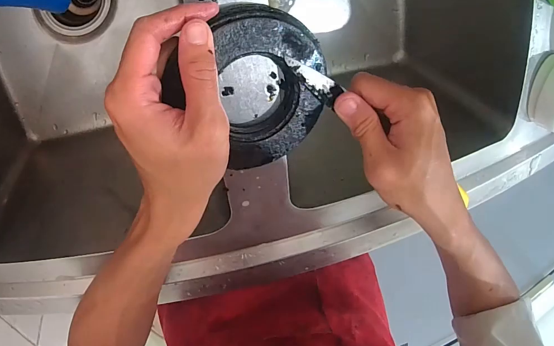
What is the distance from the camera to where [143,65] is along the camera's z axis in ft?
0.541

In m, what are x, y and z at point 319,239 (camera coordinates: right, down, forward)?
(0.043, 0.067, 0.340)

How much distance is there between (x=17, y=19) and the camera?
1.117 ft

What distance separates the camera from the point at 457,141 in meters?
0.365

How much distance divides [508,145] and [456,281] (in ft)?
0.658

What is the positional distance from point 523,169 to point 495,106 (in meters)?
0.106

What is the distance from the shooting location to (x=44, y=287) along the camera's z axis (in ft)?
0.982

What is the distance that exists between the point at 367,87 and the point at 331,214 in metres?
0.141

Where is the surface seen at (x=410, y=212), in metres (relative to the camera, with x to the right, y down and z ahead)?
(0.095, 0.029, 0.230)

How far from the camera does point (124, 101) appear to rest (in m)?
0.164

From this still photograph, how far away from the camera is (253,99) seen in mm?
235

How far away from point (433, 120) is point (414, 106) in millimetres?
17

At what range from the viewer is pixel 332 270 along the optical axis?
466mm

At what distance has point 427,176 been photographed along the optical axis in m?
0.215

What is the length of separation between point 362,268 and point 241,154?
331mm

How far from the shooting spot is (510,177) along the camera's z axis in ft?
1.290

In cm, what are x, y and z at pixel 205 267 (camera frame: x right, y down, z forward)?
(-6.7, 9.3, 32.1)

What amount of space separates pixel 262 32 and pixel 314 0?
2.467ft
